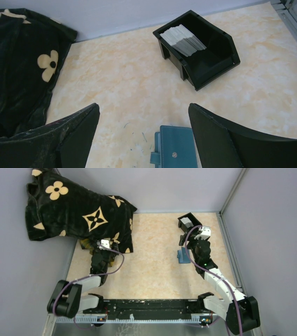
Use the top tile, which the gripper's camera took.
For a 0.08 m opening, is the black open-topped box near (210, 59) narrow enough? No.
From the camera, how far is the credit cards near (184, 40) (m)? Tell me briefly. The credit cards near (184, 40) appears at a camera distance of 0.360 m.
